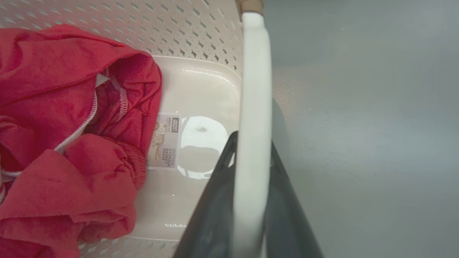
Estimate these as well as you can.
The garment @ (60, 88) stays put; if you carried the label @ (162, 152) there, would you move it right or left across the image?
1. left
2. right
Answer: 1.
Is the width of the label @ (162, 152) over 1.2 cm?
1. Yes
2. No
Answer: 1.
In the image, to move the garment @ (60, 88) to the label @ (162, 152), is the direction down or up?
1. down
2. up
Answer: 1.
